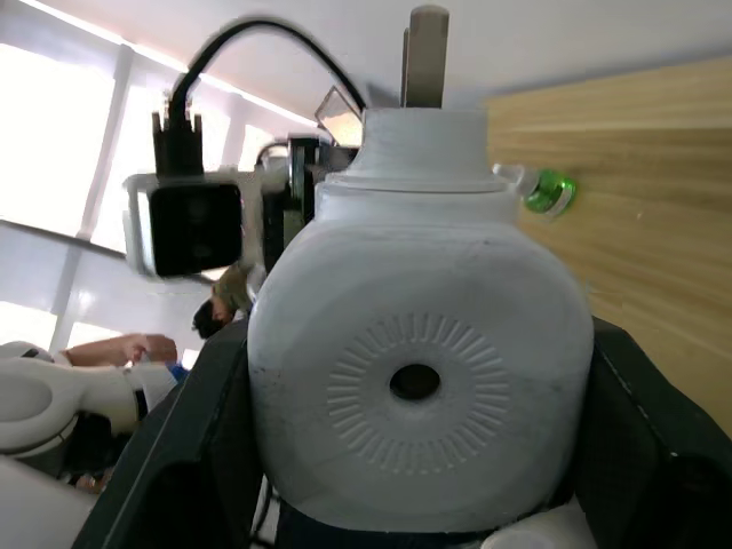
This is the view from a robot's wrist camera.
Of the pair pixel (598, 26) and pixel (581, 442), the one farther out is pixel (598, 26).
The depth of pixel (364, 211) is 73 mm.
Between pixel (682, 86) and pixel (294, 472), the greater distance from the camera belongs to pixel (682, 86).
